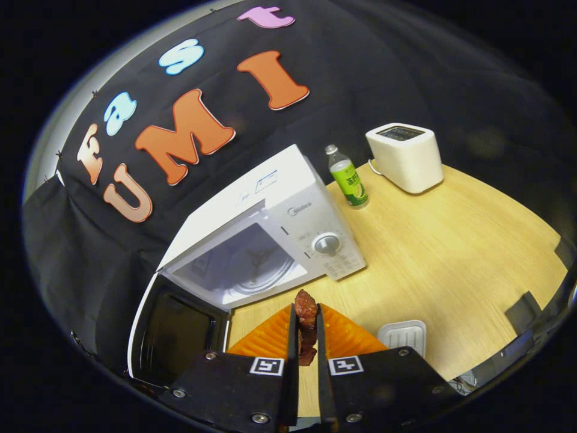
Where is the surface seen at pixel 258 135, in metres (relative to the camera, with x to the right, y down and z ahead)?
(-0.109, -0.318, 0.601)

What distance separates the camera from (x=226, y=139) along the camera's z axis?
1.949 ft

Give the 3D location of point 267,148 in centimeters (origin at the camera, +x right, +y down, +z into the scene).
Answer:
(-7.6, -26.9, 63.3)

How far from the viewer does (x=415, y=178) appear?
1.217ft

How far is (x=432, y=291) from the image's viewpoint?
22.6cm

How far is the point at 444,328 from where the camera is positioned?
16.2cm

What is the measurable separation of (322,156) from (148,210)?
0.794 m

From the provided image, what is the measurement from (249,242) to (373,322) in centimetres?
42.9

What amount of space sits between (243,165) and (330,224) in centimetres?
49.5

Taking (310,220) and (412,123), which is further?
(412,123)

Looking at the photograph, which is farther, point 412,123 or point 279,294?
point 412,123

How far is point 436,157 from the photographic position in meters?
0.325

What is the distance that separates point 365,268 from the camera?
0.352 meters

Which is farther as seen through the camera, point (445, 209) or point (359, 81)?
point (359, 81)

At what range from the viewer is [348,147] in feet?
2.135

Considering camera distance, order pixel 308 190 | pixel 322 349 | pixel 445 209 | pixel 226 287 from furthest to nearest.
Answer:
pixel 226 287, pixel 445 209, pixel 308 190, pixel 322 349

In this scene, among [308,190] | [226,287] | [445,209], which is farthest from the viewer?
[226,287]

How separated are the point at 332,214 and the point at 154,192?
75.5 centimetres

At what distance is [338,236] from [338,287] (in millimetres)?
147

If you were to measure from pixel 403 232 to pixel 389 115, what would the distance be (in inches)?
21.70

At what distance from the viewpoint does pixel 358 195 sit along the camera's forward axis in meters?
0.478

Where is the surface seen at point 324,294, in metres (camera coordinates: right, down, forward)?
(0.071, 0.182, 0.359)

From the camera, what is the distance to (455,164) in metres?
0.581
